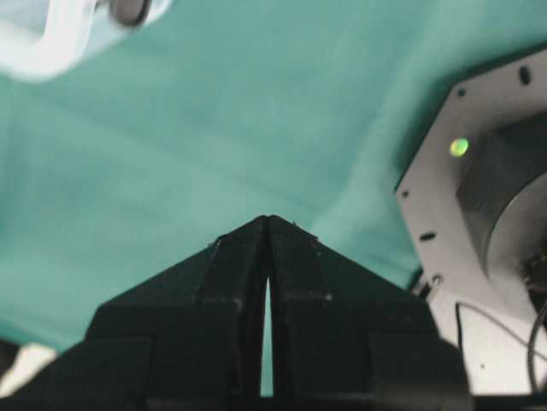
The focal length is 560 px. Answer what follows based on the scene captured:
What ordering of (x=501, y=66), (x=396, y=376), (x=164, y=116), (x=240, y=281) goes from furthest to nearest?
(x=164, y=116) > (x=501, y=66) > (x=240, y=281) > (x=396, y=376)

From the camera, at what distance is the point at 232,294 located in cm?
9.5

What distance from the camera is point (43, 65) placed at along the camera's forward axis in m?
0.241

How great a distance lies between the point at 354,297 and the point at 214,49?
1.105 ft

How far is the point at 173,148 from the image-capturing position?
0.438 metres

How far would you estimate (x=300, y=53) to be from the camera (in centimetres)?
39.2

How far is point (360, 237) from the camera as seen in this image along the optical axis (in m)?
0.453

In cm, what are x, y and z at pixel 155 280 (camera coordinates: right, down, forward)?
(-2.0, 1.3, 10.1)

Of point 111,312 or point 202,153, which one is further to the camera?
point 202,153

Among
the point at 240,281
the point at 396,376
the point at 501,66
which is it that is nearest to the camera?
the point at 396,376

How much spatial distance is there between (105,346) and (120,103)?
1.220 ft

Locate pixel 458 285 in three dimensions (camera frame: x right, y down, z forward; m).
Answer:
(0.154, 0.063, 0.443)

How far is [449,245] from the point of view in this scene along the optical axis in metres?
0.428

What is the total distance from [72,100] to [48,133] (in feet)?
0.116

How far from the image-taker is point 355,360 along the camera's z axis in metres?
0.077

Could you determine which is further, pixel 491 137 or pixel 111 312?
pixel 491 137

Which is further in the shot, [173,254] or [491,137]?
[173,254]

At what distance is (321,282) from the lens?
0.325 feet

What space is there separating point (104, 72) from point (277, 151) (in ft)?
0.468

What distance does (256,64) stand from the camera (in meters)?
0.400

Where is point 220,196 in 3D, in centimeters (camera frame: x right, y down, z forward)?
(-3.9, -0.9, 45.2)

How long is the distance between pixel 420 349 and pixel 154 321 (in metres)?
0.039

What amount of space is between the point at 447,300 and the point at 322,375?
0.402 m
